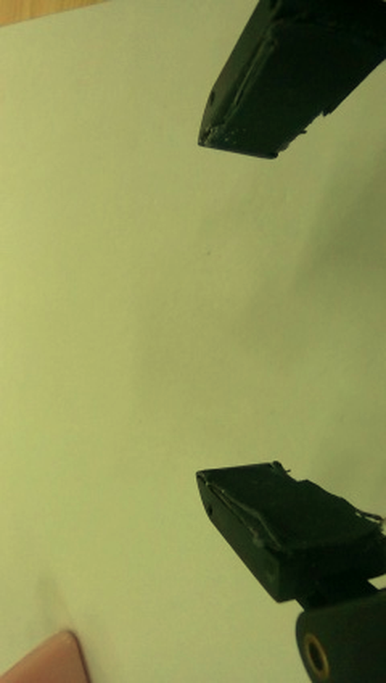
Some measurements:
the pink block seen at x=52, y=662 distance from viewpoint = 198 millimeters
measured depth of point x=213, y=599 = 162 millimeters
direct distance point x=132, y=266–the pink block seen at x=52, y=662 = 227 millimeters
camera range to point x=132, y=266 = 186 millimeters
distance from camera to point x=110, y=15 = 193 millimeters
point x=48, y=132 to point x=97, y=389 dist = 167 millimeters
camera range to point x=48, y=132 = 223 millimeters
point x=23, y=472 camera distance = 246 millimeters
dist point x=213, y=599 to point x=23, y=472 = 157 millimeters
